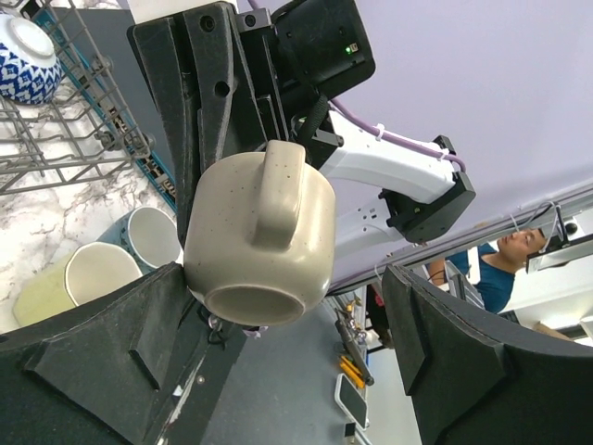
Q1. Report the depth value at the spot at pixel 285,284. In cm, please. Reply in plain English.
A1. The depth is 12.7cm.

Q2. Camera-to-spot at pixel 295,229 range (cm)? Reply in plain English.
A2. It's about 12.0cm away.

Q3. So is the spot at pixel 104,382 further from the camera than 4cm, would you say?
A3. Yep.

